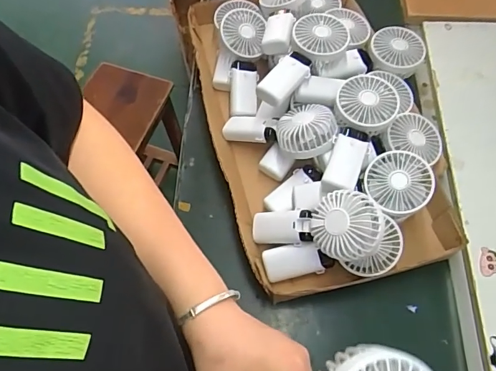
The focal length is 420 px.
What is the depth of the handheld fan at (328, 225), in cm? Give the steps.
Edges: (252, 225), (384, 225)
Physical span: about 17.5 cm
Apparent span = 384 - 252 = 132 px
Distance from the camera = focal length * physical span / apparent span = 420 * 17.5 / 132 = 55.7 cm
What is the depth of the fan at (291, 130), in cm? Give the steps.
Edges: (225, 139), (336, 120)
Physical span: about 17.2 cm
Apparent span = sqrt((336 - 225)^2 + (139 - 120)^2) = 113 px
Distance from the camera = focal length * physical span / apparent span = 420 * 17.2 / 113 = 63.9 cm
